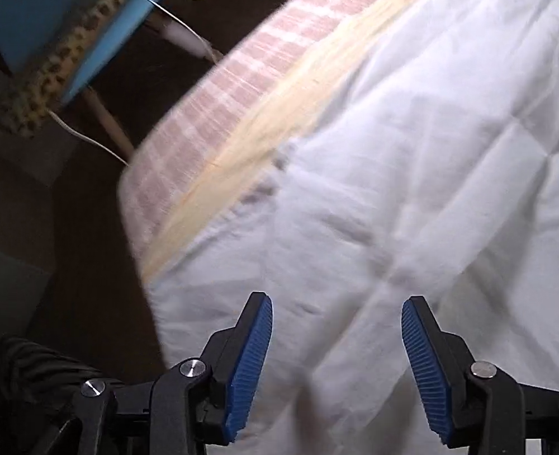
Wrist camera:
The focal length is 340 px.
<question>Which is nearest the camera out of the surface at (x=130, y=398) and the surface at (x=463, y=88)?</question>
<answer>The surface at (x=130, y=398).</answer>
<question>which is deeper the surface at (x=223, y=33) or the surface at (x=105, y=55)</question>
<answer>The surface at (x=223, y=33).</answer>
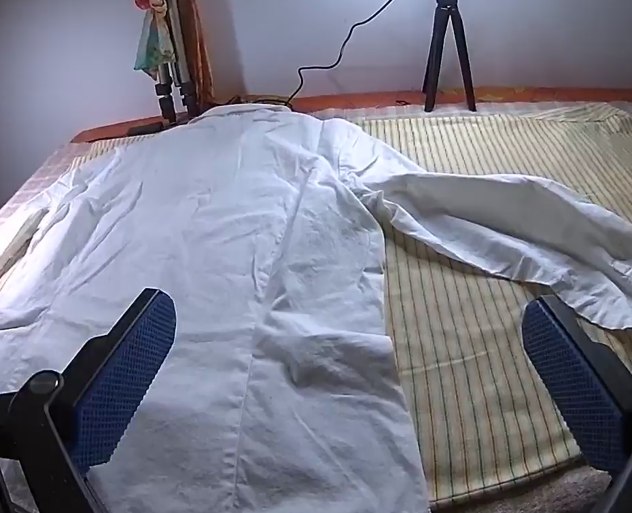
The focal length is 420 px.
<question>Which is nearest the camera out of the surface at (x=361, y=246) and the surface at (x=329, y=111)?</question>
<answer>The surface at (x=361, y=246).</answer>
<question>which is deeper the surface at (x=510, y=51) or the surface at (x=449, y=505)</question>
<answer>The surface at (x=510, y=51).</answer>
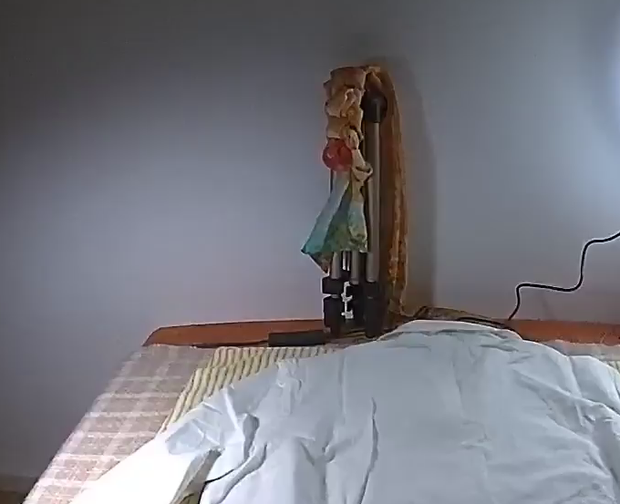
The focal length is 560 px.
<question>Which is nearest the camera out of the surface at (x=202, y=500) and the surface at (x=561, y=332)?</question>
<answer>The surface at (x=202, y=500).</answer>
<question>which is deeper the surface at (x=611, y=350) or the surface at (x=7, y=254)</question>
<answer>The surface at (x=7, y=254).</answer>
